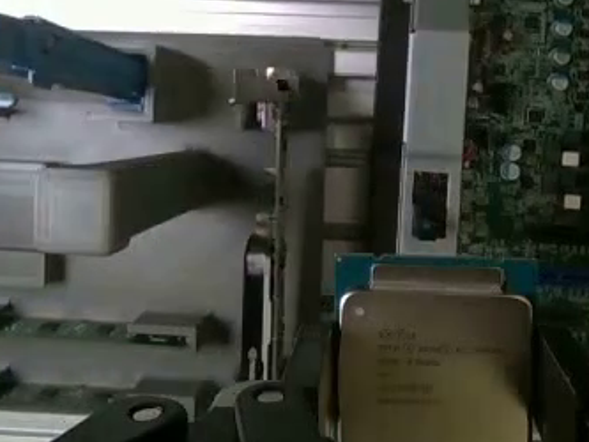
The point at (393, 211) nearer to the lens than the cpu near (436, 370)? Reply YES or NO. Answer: NO
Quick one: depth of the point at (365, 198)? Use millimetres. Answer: 368 mm or so.
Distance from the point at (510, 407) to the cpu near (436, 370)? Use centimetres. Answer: The distance is about 1.6 cm.
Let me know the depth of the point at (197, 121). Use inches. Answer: The camera is 14.5 in from the point at (197, 121).
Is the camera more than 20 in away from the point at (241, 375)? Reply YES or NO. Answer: NO
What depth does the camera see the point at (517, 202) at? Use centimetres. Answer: Its depth is about 34.1 cm.
